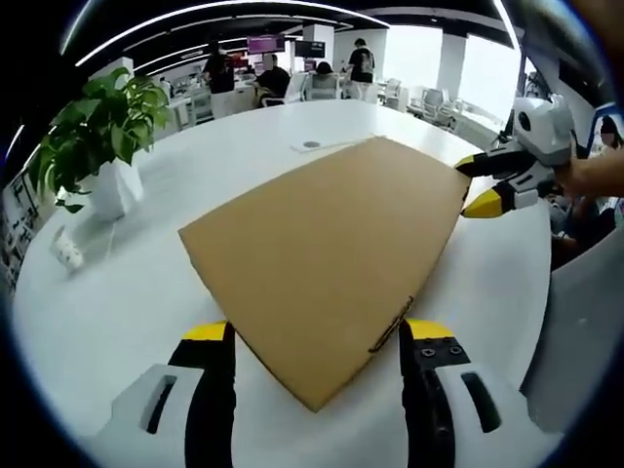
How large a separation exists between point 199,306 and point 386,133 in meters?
0.65

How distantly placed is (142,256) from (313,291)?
28.7 cm

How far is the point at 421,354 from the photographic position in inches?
2.70

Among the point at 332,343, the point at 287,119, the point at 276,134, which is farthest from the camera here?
the point at 287,119

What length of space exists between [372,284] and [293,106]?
94.9 cm

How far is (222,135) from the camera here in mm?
562

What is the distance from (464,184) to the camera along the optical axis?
7.65 inches

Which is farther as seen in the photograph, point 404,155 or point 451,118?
point 451,118

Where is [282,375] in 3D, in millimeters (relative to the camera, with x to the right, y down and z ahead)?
(-16, 65, 75)

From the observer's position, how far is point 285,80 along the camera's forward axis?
6.631 ft

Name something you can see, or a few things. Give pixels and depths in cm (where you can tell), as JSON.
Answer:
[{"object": "small paper cup", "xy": [66, 249]}, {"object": "potted plant", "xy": [97, 136]}, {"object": "white round table", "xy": [127, 322]}, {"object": "closed brown cardboard shoe box", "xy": [322, 258], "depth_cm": 11.8}]

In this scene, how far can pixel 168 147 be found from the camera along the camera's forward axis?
1.795 feet

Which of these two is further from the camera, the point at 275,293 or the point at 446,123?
the point at 446,123

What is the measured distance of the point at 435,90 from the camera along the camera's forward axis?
297.2 cm

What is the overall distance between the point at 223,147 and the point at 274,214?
0.46m

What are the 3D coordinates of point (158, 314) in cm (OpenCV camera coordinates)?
(-18.5, 9.5, 16.9)

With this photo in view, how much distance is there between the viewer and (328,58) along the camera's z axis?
14.389 ft

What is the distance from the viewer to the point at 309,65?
290.5 cm
